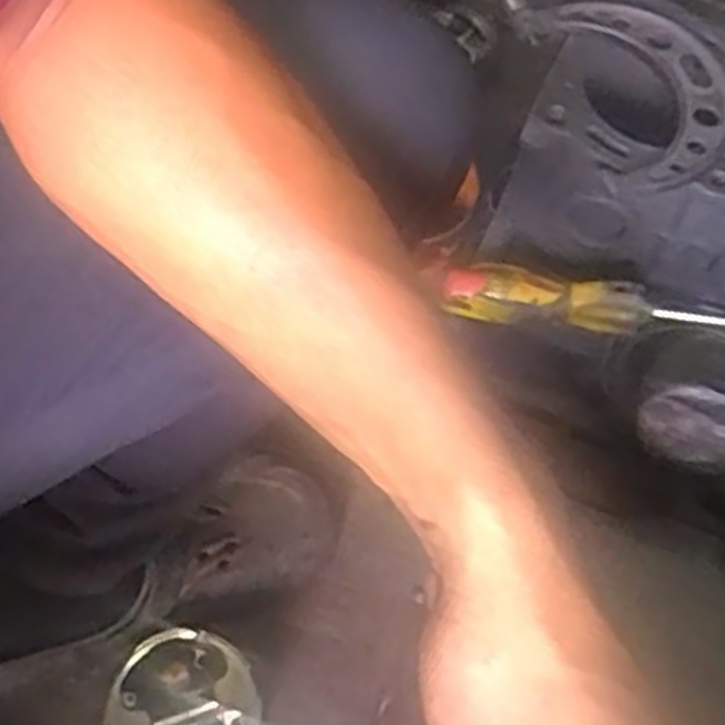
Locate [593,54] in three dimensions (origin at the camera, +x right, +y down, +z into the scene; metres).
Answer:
(0.133, -0.178, 0.553)

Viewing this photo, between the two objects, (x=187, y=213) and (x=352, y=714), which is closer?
(x=187, y=213)

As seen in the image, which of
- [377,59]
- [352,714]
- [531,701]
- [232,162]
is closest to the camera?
[531,701]

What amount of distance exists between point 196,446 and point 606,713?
0.271 m

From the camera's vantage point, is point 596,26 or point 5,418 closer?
point 5,418

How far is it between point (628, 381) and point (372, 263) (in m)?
0.405

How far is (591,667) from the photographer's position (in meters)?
0.264

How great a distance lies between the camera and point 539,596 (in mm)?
265

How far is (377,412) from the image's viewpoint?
28.3 cm

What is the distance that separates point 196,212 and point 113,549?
298 mm

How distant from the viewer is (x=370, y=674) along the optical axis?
653 millimetres

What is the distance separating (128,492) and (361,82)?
0.247m

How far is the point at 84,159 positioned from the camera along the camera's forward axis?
294 mm

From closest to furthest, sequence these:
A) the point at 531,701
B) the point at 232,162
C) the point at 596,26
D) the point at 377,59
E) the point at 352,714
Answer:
the point at 531,701 → the point at 232,162 → the point at 377,59 → the point at 596,26 → the point at 352,714

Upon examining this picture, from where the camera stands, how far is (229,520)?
2.096 feet

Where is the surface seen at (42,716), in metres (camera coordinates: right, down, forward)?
(-0.209, 0.230, 0.629)

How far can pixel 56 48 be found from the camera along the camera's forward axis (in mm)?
287

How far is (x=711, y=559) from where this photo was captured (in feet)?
2.321

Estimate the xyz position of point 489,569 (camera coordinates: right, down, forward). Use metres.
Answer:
(0.034, 0.056, 0.268)

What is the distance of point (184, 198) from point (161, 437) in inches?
8.19

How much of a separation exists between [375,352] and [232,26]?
0.113m

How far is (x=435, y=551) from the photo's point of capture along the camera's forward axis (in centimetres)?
28.2

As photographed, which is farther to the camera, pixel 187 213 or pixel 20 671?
pixel 20 671
